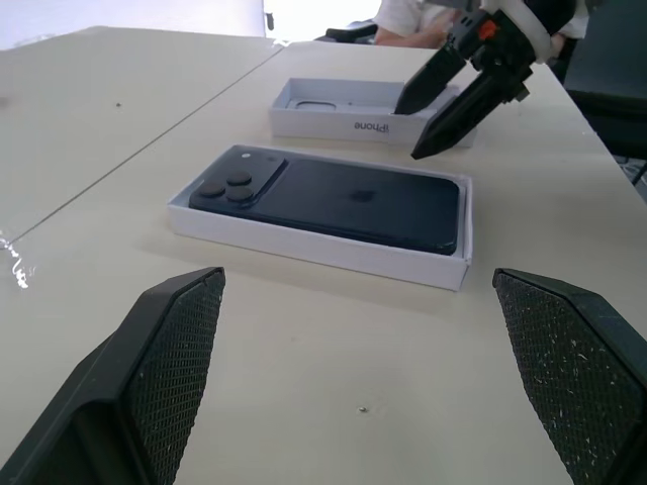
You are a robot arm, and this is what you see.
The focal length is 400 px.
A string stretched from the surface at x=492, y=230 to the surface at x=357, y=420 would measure 153 mm.
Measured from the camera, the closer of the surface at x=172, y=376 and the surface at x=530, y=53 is the surface at x=172, y=376.
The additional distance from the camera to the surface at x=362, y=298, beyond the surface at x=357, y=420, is 54 mm.
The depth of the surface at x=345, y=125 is 342 mm.
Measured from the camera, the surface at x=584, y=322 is 70 mm away.
